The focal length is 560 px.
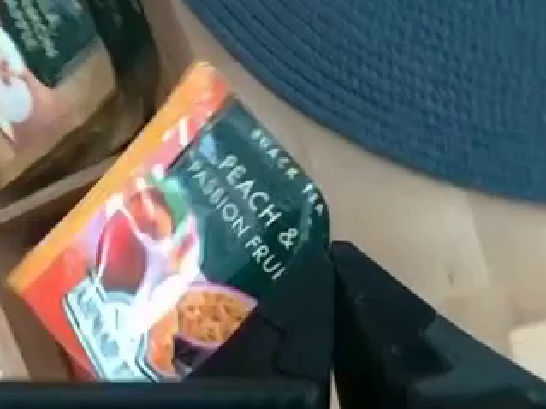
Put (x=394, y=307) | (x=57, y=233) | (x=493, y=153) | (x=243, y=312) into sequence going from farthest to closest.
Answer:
(x=493, y=153)
(x=57, y=233)
(x=243, y=312)
(x=394, y=307)

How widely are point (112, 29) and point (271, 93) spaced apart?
0.236ft

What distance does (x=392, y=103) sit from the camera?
185 mm

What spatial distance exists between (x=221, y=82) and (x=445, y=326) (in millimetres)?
75

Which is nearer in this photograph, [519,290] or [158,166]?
[158,166]

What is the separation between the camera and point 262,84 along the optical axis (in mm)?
192

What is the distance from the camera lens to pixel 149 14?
5.56 inches

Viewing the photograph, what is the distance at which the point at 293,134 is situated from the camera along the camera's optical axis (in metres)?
0.19

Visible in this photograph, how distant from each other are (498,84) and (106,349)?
0.14 meters

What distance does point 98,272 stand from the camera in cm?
13.0

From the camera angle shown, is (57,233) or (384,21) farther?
(384,21)

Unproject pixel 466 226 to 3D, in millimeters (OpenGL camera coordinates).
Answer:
(64, -7, -183)

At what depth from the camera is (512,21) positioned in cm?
17.9

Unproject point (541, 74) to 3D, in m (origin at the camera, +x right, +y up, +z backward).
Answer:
(0.087, 0.042, -0.178)

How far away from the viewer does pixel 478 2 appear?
18.0 centimetres

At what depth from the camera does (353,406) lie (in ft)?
0.29

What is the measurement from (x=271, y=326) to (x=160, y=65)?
0.09 metres

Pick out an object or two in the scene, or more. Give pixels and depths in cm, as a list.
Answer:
- orange peach-flavour sachet (182,247): 12.2 cm
